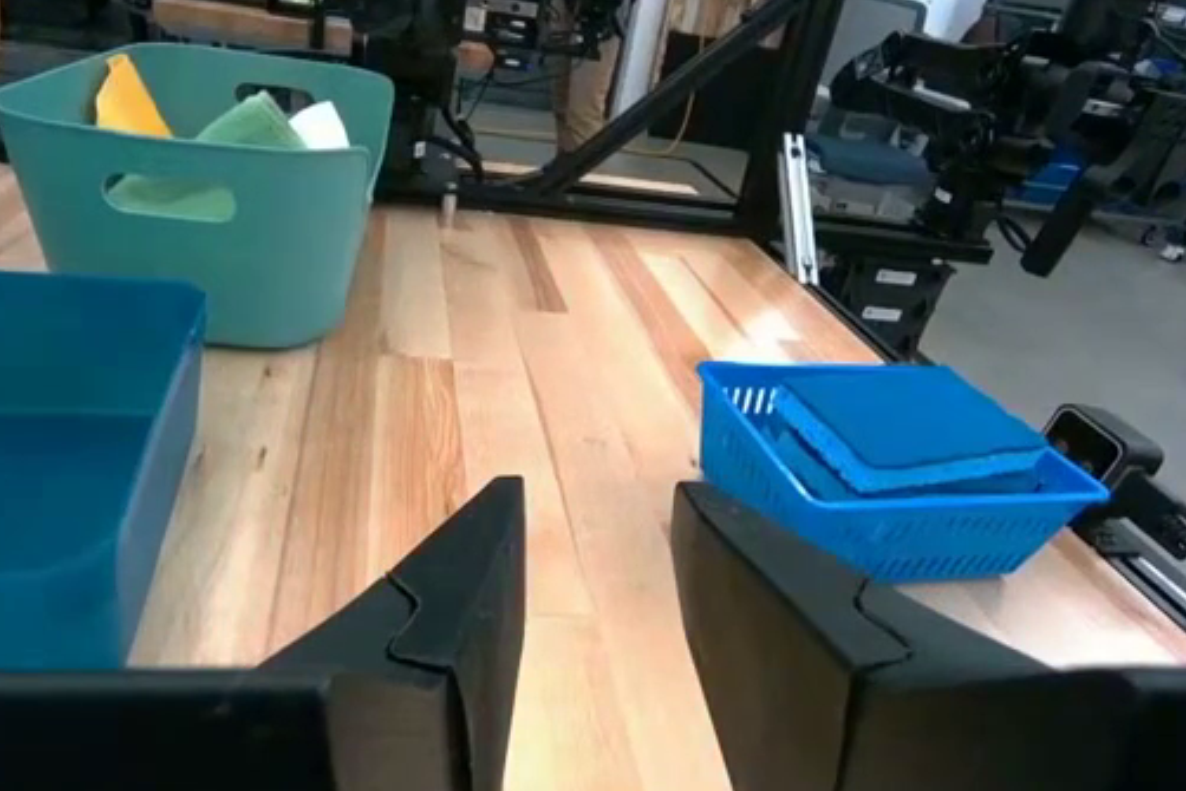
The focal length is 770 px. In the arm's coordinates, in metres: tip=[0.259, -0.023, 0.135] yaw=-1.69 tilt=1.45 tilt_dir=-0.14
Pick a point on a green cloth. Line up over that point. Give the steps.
Green cloth: at (253, 123)
Where the gripper would land: below the picture
Error right in the picture ≈ -0.161 m
Error up in the picture ≈ 0.332 m
Picture right, in the arm's axes = (cos(yaw), sin(yaw)) = (cos(-1.69), sin(-1.69)) = (-0.119, -0.993)
Picture up, in the arm's axes = (-sin(yaw), cos(yaw)) = (0.993, -0.119)
Move = error right · picture right + error up · picture up = -0.161 · (-0.119, -0.993) + 0.332 · (0.993, -0.119) = (0.349, 0.120) m
Target = tip + move = (0.259, -0.023) + (0.349, 0.120) = (0.608, 0.097) m
Distance to move = √(0.349² + 0.120²) = 0.369 m
Lined up before the move (within 0.02 m)? 0.369 ≥ 0.02, so no
